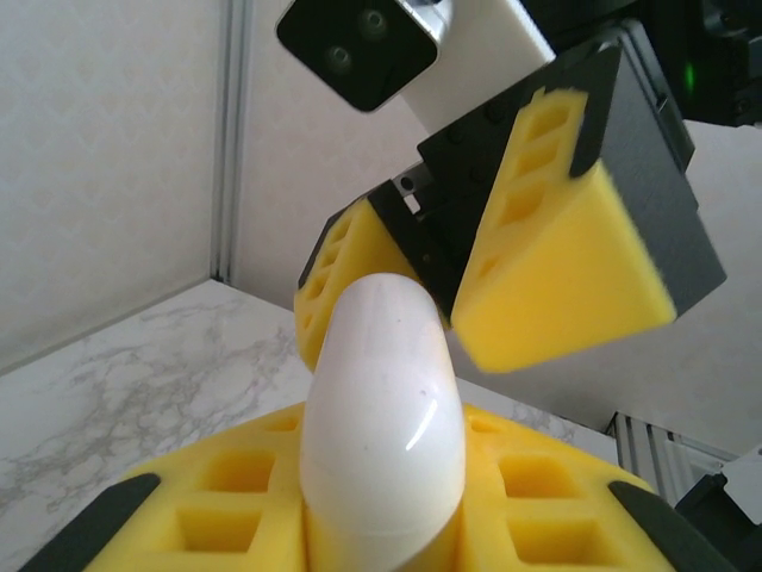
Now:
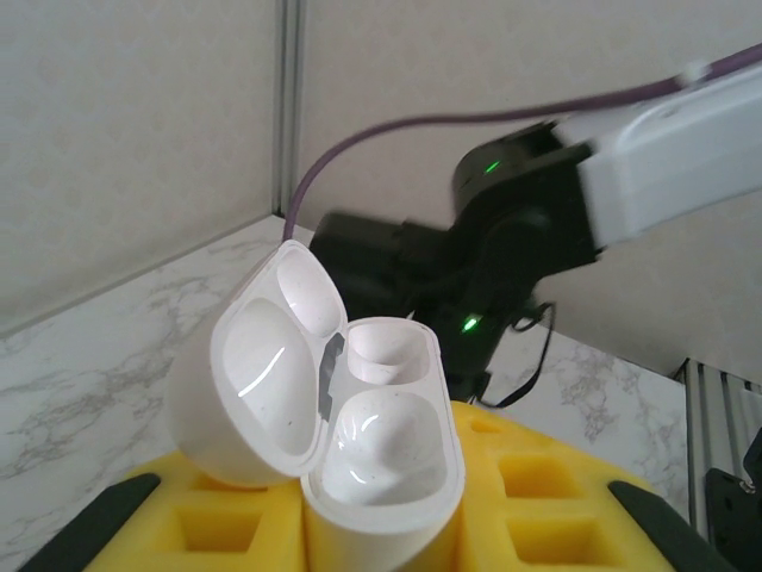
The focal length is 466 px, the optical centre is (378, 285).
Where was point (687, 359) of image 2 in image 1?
[616, 413]
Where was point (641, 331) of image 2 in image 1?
[573, 388]
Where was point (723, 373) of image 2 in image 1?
[648, 425]
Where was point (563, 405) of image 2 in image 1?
hidden
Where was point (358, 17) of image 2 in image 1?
[298, 92]
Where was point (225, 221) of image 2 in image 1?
[160, 286]
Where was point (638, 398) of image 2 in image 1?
hidden
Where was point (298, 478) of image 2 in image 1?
moved
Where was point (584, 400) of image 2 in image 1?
hidden
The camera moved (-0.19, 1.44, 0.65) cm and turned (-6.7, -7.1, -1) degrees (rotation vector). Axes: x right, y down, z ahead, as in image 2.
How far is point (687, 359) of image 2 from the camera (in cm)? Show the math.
Same point in image 1: (616, 413)
Lens distortion: small
Without the rotation = (616, 413) rotated by (6.7, 7.1, 1) degrees = (684, 368)
Parallax in y = 368 - 359 = 9 px, too small to triangulate
Estimated depth ≈ 67.0 cm
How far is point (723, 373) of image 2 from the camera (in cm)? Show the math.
Same point in image 1: (648, 425)
Lens distortion: small
Without the rotation = (648, 425) rotated by (6.7, 7.1, 1) degrees = (720, 382)
Parallax in y = 382 - 373 = 9 px, too small to triangulate
Estimated depth ≈ 64.9 cm
